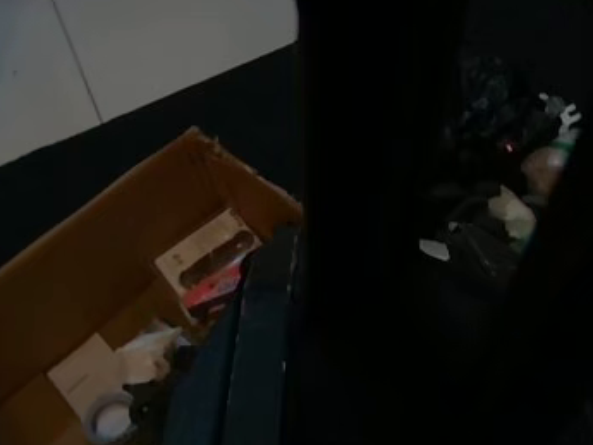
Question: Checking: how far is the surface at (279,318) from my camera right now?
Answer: approx. 3.1 inches

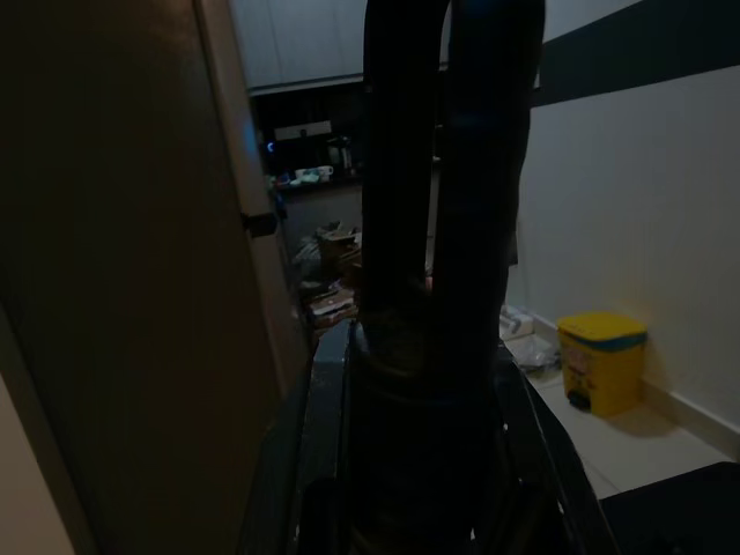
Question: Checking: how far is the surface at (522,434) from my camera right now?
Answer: approx. 2.7 inches

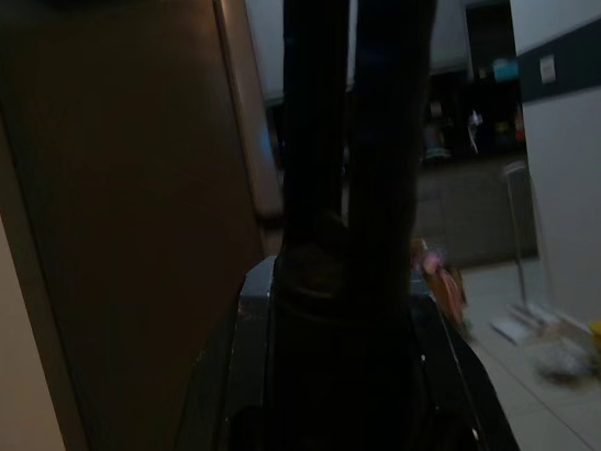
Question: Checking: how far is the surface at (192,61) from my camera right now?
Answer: approx. 33.3 inches

